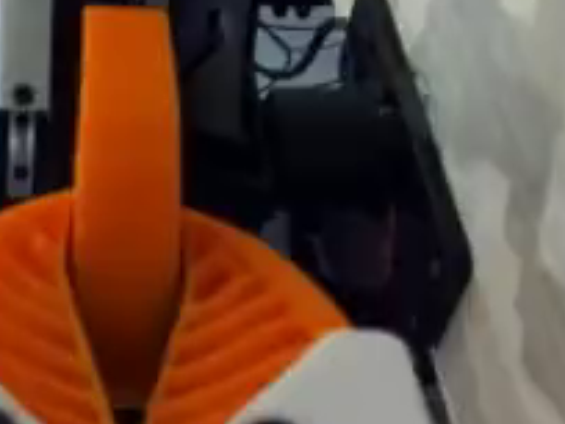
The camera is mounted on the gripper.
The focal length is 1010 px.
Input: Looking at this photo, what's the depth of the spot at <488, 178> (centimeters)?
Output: 43.5
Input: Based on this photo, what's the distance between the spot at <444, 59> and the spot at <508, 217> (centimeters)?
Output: 9.4
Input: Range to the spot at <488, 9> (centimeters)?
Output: 43.2
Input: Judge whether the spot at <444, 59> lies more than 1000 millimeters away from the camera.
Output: No.
